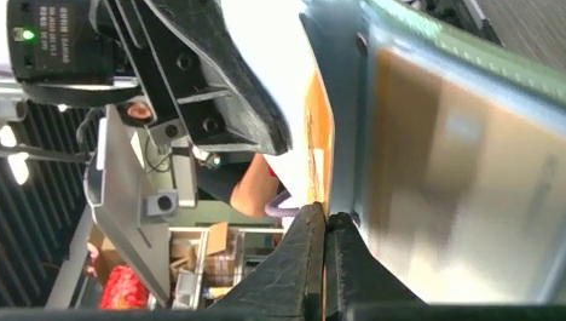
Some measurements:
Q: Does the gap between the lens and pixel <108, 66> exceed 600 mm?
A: no
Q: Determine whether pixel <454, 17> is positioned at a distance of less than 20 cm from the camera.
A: no
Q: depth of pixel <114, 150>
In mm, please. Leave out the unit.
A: 750
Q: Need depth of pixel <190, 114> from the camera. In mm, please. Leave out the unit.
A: 236
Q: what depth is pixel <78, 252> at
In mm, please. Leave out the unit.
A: 4517
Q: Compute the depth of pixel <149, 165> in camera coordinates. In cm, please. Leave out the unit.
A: 88.0
